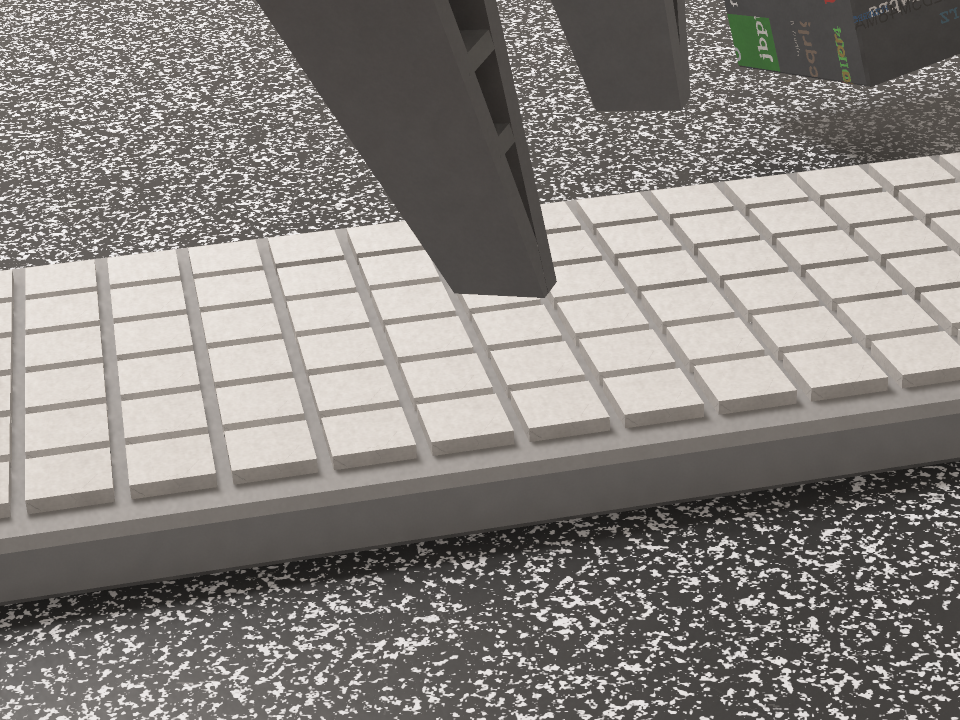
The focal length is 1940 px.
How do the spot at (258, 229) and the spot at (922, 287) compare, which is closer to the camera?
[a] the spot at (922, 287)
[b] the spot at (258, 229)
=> [a] the spot at (922, 287)
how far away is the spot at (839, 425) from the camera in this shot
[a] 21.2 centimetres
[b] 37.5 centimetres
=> [b] 37.5 centimetres
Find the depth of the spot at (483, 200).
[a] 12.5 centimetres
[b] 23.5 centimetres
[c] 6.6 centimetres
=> [b] 23.5 centimetres
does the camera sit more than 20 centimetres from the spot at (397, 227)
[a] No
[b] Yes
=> [b] Yes
